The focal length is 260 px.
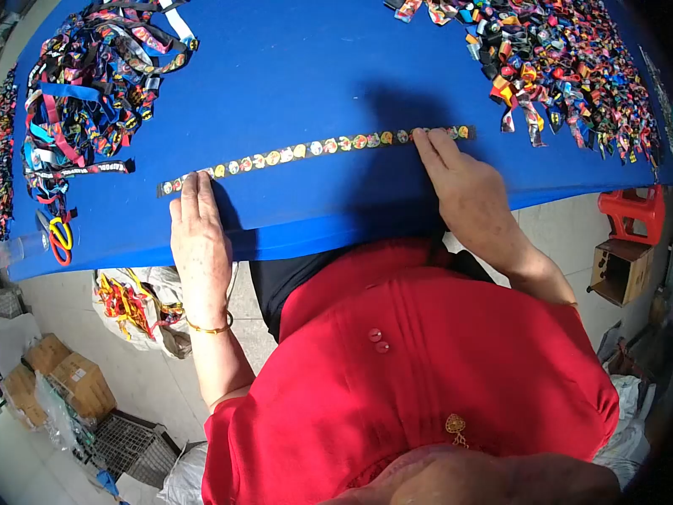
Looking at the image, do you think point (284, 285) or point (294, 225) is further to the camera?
point (284, 285)

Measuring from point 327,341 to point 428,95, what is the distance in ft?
1.03

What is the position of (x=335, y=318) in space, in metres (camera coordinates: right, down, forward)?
(0.000, 0.063, 0.242)

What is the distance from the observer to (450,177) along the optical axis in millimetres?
242

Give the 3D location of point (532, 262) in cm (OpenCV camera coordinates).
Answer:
(23.6, 1.4, 24.3)

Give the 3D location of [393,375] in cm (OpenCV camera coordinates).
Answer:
(5.0, 10.2, 19.6)

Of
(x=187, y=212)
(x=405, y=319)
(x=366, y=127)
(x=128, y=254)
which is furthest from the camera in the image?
(x=128, y=254)

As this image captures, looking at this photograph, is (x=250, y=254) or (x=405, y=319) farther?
(x=250, y=254)

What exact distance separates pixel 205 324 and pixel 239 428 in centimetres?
13.8

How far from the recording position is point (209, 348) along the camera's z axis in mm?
301

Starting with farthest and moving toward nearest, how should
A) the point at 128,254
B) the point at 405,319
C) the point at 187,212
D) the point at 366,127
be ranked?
the point at 128,254 > the point at 366,127 > the point at 187,212 > the point at 405,319

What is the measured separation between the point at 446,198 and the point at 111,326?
159.8cm

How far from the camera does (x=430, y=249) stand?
15.08 inches

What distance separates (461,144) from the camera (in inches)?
11.60

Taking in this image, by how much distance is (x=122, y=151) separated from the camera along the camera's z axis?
28.4 centimetres

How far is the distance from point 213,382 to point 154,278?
780mm

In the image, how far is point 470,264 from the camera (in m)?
0.42

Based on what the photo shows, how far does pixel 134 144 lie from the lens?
284 millimetres

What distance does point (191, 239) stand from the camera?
25.7cm

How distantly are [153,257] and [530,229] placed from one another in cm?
154.2

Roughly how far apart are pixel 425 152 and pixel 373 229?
154mm

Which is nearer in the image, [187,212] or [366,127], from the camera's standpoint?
[187,212]

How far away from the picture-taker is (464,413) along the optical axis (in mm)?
152
